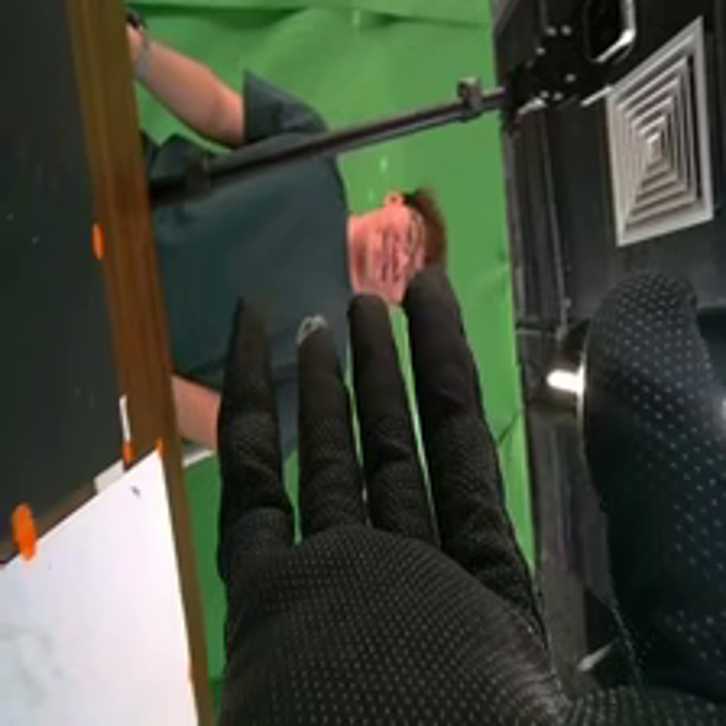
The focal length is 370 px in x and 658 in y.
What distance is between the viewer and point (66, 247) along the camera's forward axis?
0.939 feet

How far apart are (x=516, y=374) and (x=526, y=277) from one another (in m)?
1.36

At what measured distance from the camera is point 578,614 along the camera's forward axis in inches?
99.05

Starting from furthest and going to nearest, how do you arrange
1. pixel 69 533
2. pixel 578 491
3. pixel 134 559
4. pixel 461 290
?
pixel 578 491 → pixel 461 290 → pixel 134 559 → pixel 69 533

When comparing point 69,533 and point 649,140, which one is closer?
point 69,533

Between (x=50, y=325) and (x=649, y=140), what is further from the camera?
(x=649, y=140)

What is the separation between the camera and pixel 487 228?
4.827 feet

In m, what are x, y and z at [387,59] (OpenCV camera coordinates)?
(0.082, -0.672, 1.449)

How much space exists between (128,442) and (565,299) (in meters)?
2.52

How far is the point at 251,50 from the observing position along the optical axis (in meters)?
1.27

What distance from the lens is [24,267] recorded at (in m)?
0.24

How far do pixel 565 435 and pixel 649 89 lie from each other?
1.27m

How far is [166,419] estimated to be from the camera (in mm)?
437

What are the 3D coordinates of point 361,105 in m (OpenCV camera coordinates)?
(-0.020, -0.534, 1.360)

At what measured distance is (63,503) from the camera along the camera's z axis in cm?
25.5

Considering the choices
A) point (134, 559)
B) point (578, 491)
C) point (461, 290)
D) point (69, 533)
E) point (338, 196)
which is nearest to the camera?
point (69, 533)

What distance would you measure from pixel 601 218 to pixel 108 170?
2339 millimetres

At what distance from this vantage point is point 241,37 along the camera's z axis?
49.95 inches

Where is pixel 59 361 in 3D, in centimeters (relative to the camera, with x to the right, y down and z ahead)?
(-22.6, 0.0, 26.7)

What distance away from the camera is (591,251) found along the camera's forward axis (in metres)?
2.14

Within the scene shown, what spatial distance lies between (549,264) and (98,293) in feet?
8.50

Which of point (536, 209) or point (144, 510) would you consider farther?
point (536, 209)

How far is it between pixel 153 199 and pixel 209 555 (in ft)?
3.33
